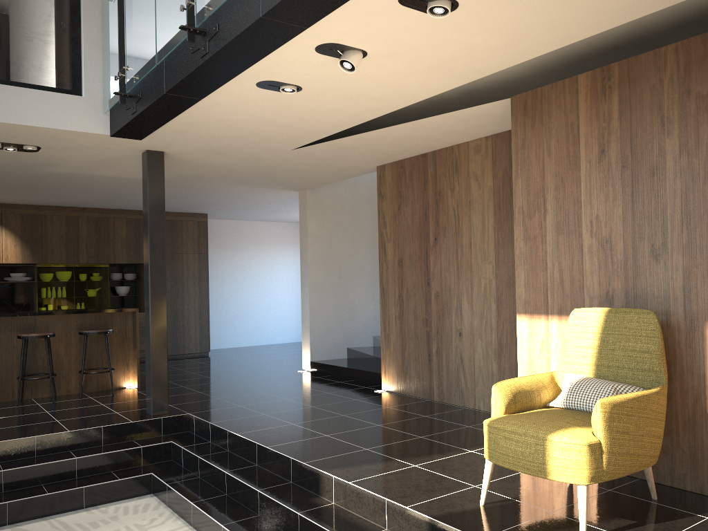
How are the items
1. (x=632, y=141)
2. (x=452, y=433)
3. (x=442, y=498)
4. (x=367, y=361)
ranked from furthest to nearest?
(x=367, y=361) → (x=452, y=433) → (x=632, y=141) → (x=442, y=498)

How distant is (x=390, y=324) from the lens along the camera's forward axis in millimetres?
7200

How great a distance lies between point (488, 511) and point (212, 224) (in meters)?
10.3

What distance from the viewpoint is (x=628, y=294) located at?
3.95 m

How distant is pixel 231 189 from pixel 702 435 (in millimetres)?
6909

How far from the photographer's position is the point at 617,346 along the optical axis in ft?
12.1

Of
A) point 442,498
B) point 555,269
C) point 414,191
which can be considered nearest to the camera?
point 442,498

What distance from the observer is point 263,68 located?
3.98m

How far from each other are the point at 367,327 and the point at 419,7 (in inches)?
262

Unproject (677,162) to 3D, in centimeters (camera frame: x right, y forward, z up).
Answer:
(195, 369, 67)

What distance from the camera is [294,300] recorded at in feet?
45.3

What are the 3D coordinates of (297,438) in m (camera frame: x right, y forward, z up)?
(-0.47, 5.15, -1.38)

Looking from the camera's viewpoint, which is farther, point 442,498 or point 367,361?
point 367,361

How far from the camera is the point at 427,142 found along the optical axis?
244 inches

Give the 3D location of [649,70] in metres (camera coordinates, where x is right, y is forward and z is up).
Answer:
(1.84, 3.83, 1.27)

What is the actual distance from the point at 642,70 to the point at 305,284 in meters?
6.05

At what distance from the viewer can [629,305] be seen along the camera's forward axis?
3947 millimetres

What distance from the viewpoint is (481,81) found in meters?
5.32

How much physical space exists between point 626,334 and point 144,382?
6.67 metres

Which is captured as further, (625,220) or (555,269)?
(555,269)

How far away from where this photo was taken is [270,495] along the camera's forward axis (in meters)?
4.29

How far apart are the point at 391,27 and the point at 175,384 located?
6106mm

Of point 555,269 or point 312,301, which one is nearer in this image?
point 555,269
